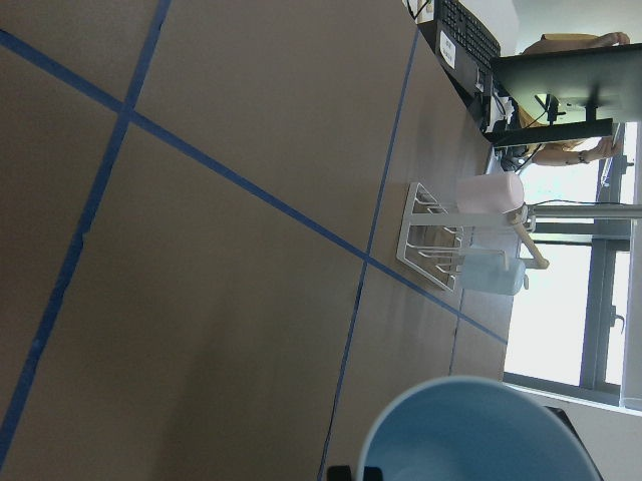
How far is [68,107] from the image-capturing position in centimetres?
33.4

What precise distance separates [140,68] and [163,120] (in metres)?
0.043

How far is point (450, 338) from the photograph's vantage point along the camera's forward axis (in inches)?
37.36

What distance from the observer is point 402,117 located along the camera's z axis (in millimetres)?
739

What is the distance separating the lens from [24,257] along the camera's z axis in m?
0.316

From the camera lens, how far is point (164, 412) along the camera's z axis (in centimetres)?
41.1

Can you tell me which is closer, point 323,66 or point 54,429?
point 54,429

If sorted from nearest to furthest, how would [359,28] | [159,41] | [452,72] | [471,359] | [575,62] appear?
[159,41] → [359,28] → [575,62] → [452,72] → [471,359]

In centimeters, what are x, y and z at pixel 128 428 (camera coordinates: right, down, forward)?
(-15.9, 15.3, 38.4)

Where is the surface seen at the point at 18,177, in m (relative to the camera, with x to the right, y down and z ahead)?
(-0.202, -0.044, 0.311)

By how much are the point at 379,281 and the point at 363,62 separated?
314mm

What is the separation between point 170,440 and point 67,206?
0.224 meters

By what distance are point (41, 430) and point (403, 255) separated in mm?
546

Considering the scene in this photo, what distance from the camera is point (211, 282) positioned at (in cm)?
44.6

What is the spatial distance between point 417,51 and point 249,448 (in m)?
0.645

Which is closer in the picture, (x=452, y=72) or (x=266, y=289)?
(x=266, y=289)

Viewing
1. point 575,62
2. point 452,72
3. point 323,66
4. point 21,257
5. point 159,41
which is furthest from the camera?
point 452,72

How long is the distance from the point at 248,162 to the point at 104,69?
0.161 meters

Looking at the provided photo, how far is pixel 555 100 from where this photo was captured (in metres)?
1.104

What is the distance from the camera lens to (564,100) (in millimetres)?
1089

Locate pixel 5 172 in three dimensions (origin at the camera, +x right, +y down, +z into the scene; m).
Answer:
(-0.207, -0.046, 0.305)

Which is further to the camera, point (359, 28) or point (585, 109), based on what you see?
point (585, 109)

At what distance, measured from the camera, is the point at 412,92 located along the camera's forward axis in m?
0.763
